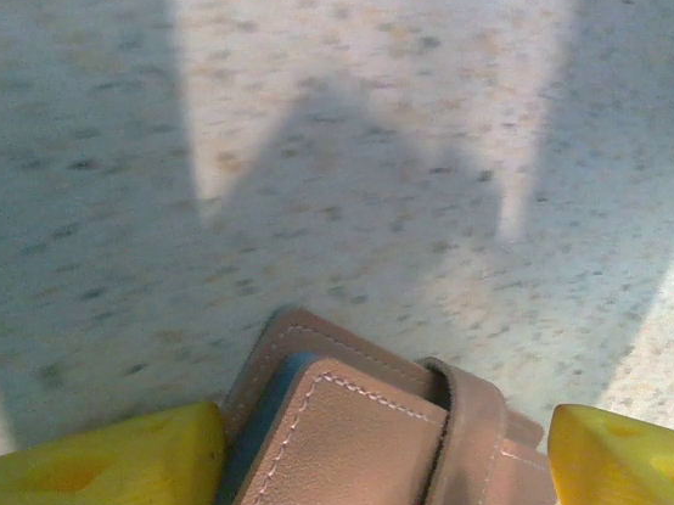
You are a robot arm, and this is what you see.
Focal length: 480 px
To line the gripper up with the card holder near (353, 450), it should move 0.006 m left and 0.003 m down.
In this image, the depth of the card holder near (353, 450) is roughly 0.092 m.
